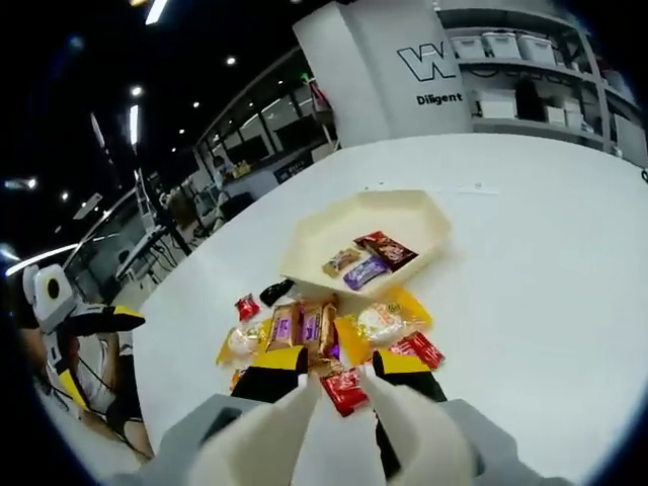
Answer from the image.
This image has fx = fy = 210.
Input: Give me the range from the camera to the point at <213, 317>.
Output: The camera is 26.9cm from the point at <213, 317>.
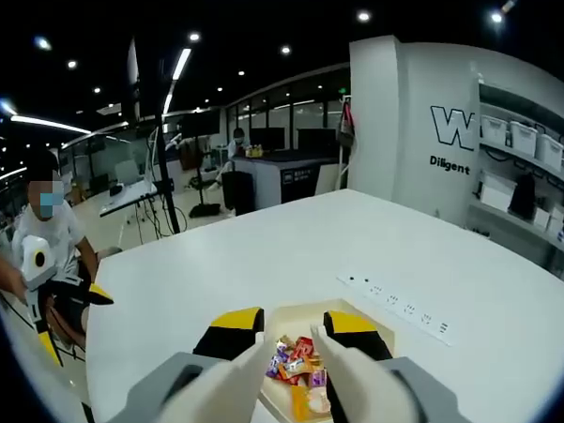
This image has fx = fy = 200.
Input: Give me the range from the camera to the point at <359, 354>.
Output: The camera is 5.7cm from the point at <359, 354>.
